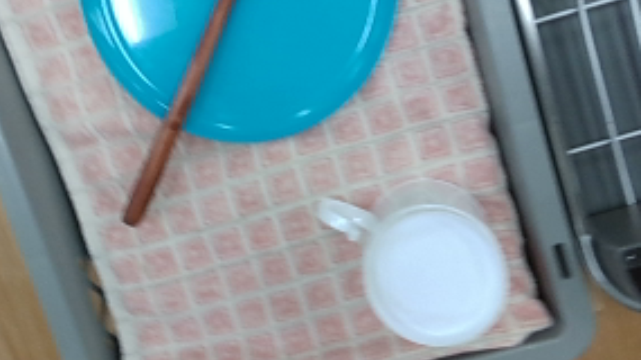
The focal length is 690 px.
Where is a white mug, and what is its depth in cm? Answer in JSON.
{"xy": [435, 264], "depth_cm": 33.0}
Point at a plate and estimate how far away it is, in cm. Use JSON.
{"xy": [309, 25], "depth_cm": 38.6}
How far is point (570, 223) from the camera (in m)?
0.376
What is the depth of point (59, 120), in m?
0.411
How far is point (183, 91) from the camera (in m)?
0.385
